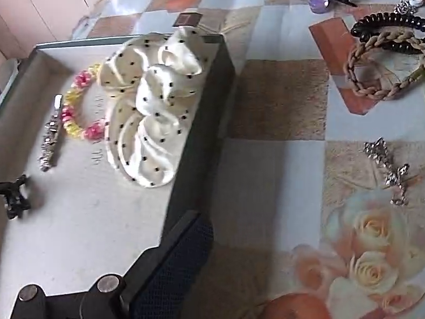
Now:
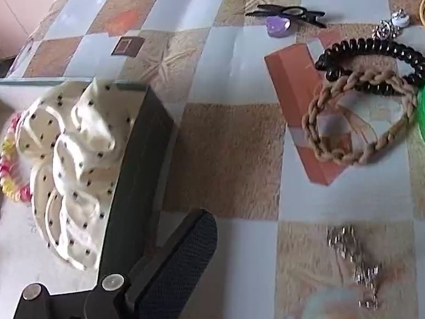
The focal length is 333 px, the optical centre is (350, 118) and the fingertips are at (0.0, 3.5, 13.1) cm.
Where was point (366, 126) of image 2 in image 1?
[392, 74]
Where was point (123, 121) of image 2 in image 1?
[203, 60]
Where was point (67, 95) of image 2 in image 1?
[153, 40]
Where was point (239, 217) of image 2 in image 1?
[292, 139]
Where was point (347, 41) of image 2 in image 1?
[375, 15]
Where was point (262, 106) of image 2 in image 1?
[309, 61]
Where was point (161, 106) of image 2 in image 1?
[229, 57]
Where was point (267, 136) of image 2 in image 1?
[314, 81]
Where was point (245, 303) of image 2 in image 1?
[296, 204]
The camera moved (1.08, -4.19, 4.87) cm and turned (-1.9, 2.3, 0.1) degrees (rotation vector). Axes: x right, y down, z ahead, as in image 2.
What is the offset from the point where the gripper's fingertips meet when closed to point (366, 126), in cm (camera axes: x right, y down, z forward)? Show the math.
Match in image 1: (392, 74)
Lens distortion: small
With the camera's turn undone = (392, 74) rotated by (1.9, -2.3, -0.1) degrees = (379, 63)
Disparity in y = 63 - 126 = -63 px
Pixels from centre = 63 - 118 = -55 px
Depth = (focal length · move down - pixels from centre · move ahead) / disparity = (333 · (-4.19) - (-55) · 4.87) / (-63) = (-1395.27 - (-267.85)) / (-63) = -1127.42 / (-63) = 17.9 cm
Right of the camera = (x - centre x) · depth / focal length = (366 - 350) · 17.9 / 333 = 0.9 cm
Down from the camera = (y - centre y) · depth / focal length = (126 - 118) · 17.9 / 333 = 0.4 cm
Offset = (right, down, depth) - fingertips = (0.9, 0.4, 17.9) - (0.0, 3.5, 13.1) = (0.9, -3.1, 4.8) cm
Between the fingers? no
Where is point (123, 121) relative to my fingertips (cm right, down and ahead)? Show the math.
Match in image 1: (203, 60)
Lens distortion: too large to triangulate
Depth ≈ 12.5 cm
Right of the camera ≈ -10.2 cm
Down from the camera ≈ 0.1 cm
Offset = (right, down, depth) - fingertips = (-10.2, 0.1, 12.5) - (0.0, 3.5, 13.1) = (-10.2, -3.4, -0.6) cm
Between the fingers? no
